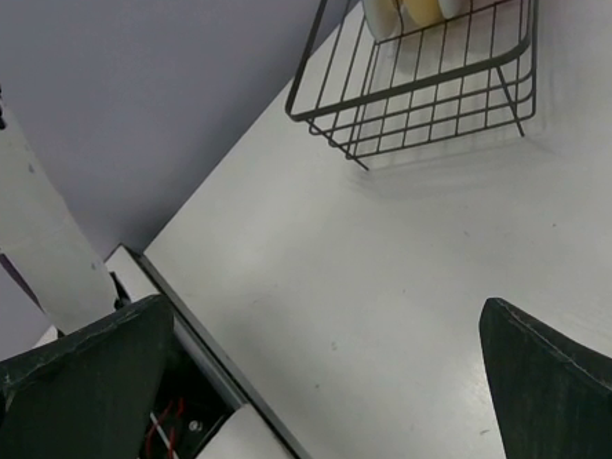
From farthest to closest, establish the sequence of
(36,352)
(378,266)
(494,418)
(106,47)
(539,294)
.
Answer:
(106,47) → (378,266) → (539,294) → (494,418) → (36,352)

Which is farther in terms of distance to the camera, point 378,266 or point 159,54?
point 159,54

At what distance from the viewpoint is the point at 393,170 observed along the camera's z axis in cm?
58.6

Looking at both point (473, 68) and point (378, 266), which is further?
point (378, 266)

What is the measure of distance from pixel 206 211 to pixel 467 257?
0.405 m

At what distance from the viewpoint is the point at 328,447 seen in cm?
45.1

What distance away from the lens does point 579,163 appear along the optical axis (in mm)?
455

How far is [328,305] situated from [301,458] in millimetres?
145

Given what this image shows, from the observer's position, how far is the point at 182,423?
0.552 m

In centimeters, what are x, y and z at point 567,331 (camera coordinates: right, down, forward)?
(19.4, 7.6, 38.6)

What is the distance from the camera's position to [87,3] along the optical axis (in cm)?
68.7

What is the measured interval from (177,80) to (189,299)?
0.318 m

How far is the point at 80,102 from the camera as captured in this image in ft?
2.377

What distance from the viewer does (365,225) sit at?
56.6 centimetres

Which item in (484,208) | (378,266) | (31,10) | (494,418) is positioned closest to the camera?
(494,418)

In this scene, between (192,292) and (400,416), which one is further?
(192,292)

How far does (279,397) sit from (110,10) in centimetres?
52.6

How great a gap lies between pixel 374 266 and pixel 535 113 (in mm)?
217

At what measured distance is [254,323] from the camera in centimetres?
58.5

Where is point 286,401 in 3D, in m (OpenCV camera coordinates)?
(-0.018, 0.160, 0.503)

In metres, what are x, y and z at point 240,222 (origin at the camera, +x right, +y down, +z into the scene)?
(-0.082, -0.008, 0.698)

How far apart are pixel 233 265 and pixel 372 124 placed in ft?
0.778

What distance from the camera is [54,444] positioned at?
9.3 centimetres
